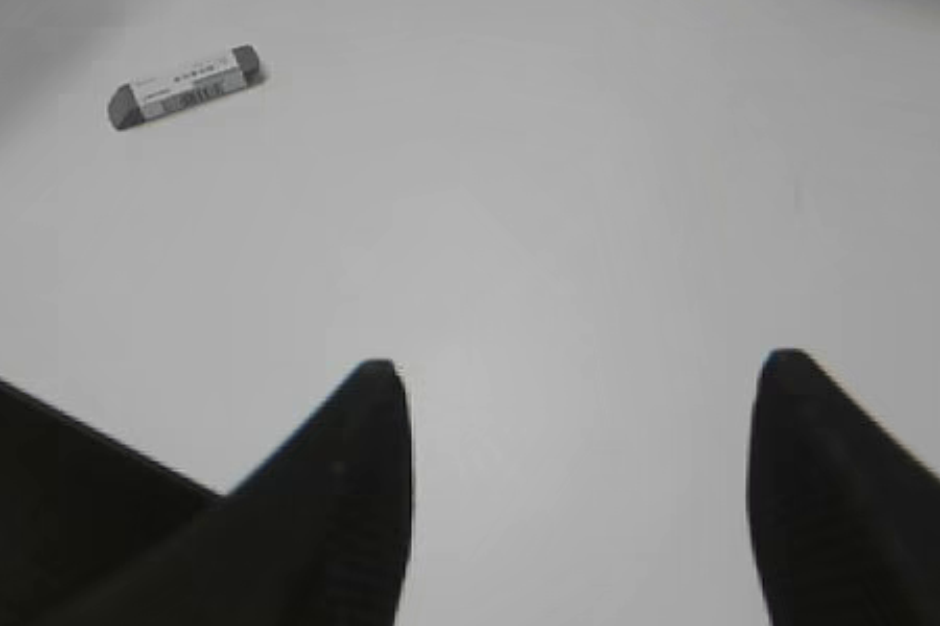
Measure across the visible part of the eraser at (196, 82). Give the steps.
Physical span ~ 6.5 cm
Endpoints: (106, 112), (259, 63)
Apparent span = sqrt((259 - 106)**2 + (112 - 63)**2) = 161 px
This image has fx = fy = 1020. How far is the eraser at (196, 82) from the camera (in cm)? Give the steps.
Depth = focal length * physical span / apparent span = 1020 * 6.5 / 161 = 41.2 cm
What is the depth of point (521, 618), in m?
0.333
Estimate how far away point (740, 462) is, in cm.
36.5
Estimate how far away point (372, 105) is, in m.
0.449
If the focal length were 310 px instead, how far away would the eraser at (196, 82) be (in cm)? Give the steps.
Depth = focal length * physical span / apparent span = 310 * 6.5 / 161 = 12.5 cm
